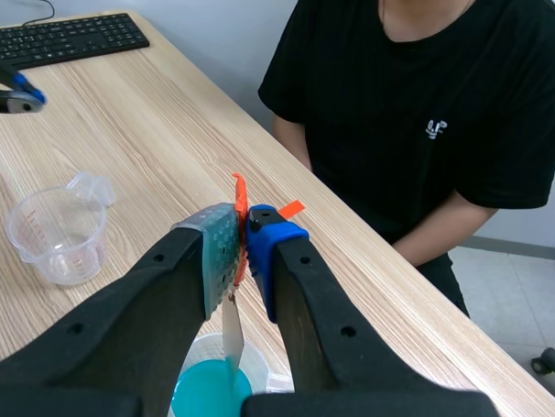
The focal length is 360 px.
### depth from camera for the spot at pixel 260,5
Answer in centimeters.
About 82.5 centimeters.

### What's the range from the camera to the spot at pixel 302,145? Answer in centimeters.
Close to 73.5 centimeters.

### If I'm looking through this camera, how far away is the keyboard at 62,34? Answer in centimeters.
It's 69.7 centimeters away.

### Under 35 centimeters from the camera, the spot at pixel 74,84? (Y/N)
N

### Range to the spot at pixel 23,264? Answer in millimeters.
424 millimeters from the camera.

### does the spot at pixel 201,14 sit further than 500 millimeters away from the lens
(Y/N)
Y

